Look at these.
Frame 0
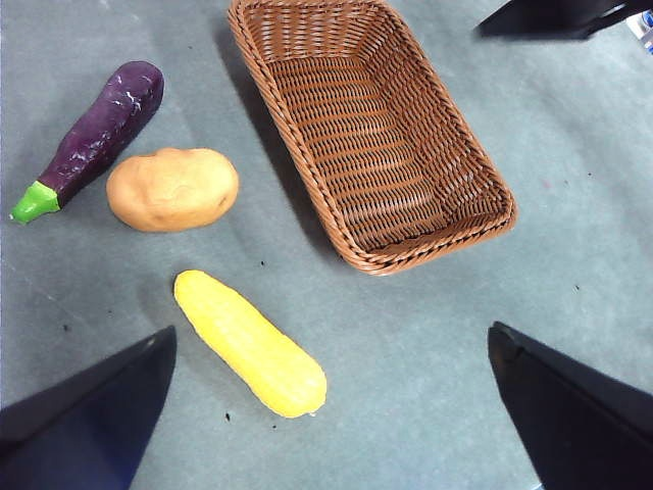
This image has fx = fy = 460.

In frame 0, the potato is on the left.
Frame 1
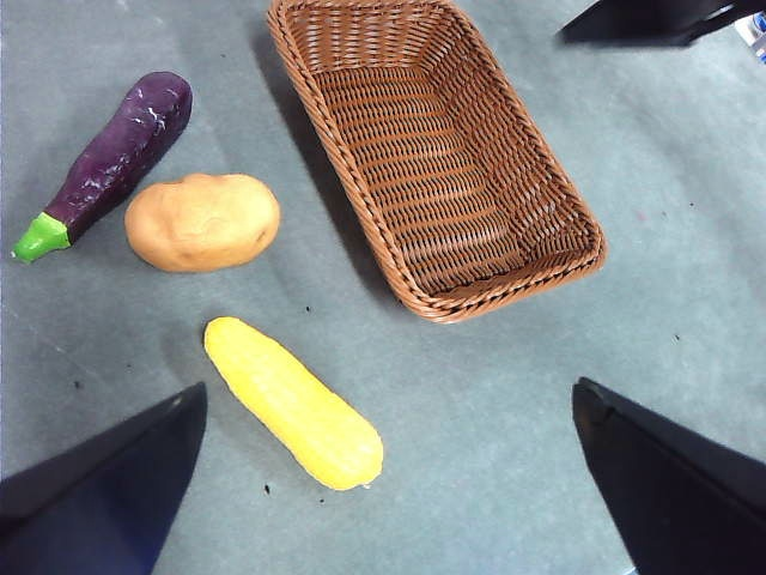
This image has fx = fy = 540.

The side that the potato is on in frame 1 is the left.
